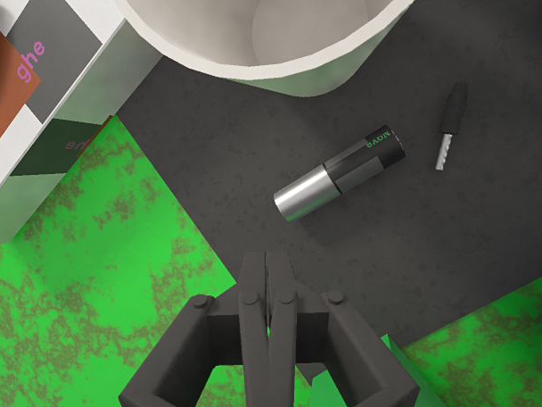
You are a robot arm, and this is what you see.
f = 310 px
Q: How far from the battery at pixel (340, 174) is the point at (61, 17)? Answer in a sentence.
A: As the crow flies, the point at (61, 17) to the battery at pixel (340, 174) is 15.4 centimetres.
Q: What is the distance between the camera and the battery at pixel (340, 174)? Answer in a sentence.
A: Looking through the camera, the battery at pixel (340, 174) is about 14.8 centimetres away.
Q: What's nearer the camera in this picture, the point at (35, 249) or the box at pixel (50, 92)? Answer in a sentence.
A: Of the box at pixel (50, 92) and the point at (35, 249), the one nearer the lens is the box at pixel (50, 92).
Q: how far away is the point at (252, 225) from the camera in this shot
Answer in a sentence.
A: The camera sees the point at (252, 225) at a depth of 18.1 centimetres.
